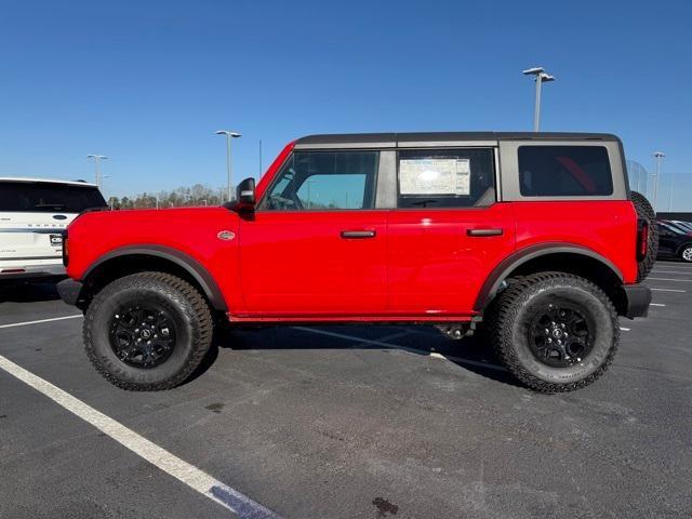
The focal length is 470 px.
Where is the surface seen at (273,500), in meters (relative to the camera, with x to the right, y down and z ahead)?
(-0.36, 1.19, 2.35)

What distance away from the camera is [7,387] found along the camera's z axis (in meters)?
3.85

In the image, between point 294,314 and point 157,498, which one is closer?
point 157,498

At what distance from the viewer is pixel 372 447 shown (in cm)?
285

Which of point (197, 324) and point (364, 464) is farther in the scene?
point (197, 324)

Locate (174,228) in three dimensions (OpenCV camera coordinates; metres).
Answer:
(-1.34, -0.24, 3.71)

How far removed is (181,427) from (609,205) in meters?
3.52

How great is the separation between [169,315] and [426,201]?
2207mm

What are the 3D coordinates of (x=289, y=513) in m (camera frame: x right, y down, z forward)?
(-0.27, 1.20, 2.25)

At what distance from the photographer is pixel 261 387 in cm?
386

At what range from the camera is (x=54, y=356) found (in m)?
4.76

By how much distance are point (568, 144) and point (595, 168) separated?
283mm

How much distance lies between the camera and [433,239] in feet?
11.8

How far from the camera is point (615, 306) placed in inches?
154

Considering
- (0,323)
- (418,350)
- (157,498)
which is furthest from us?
(0,323)

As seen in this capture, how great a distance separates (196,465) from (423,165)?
2.64 m

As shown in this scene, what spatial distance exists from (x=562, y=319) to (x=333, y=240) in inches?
74.9

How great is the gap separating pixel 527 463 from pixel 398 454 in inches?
28.4

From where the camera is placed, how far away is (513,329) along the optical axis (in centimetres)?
366

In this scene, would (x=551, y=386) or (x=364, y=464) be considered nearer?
(x=364, y=464)

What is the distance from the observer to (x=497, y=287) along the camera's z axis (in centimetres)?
361

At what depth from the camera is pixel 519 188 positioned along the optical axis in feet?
12.2

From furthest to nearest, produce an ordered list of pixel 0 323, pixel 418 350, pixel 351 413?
1. pixel 0 323
2. pixel 418 350
3. pixel 351 413
